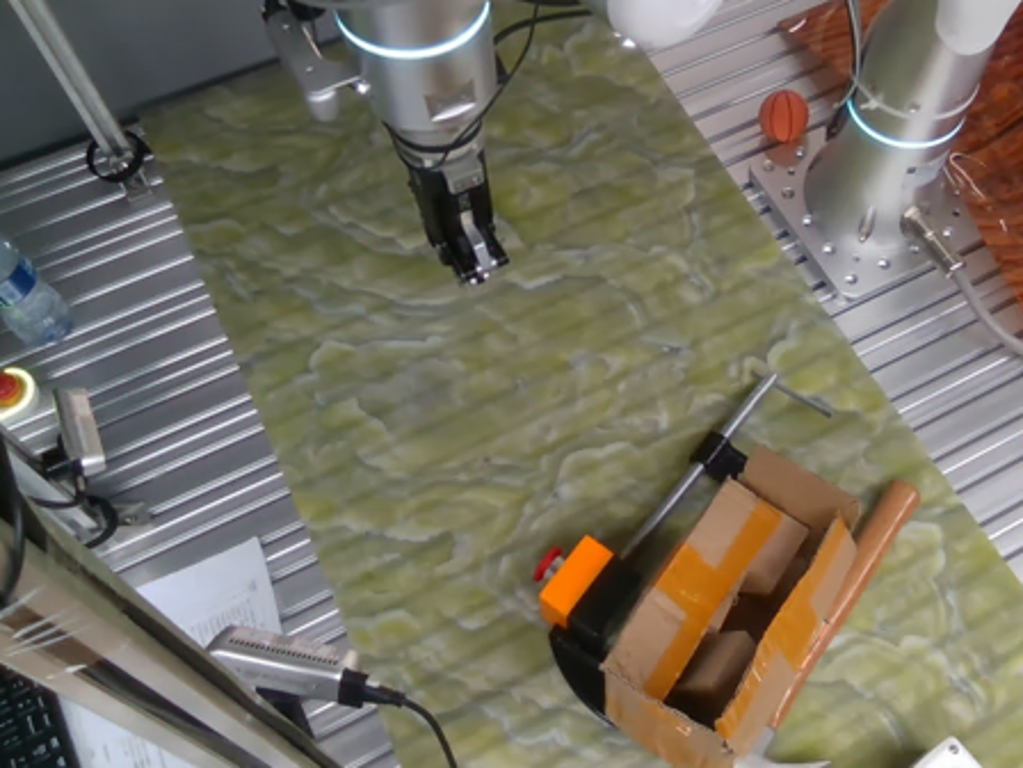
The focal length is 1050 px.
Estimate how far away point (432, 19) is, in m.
0.658
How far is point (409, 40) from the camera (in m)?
0.666
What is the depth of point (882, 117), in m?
1.059
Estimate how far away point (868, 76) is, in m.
1.041
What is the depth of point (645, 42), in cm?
64.8
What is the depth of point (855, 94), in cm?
108.1
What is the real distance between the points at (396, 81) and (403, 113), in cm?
2.9
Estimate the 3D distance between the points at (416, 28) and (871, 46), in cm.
52.4
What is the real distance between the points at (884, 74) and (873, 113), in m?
0.052
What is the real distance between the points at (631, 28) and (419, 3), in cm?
13.2
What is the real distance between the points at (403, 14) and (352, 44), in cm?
7.1
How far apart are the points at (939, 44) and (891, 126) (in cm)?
11.7
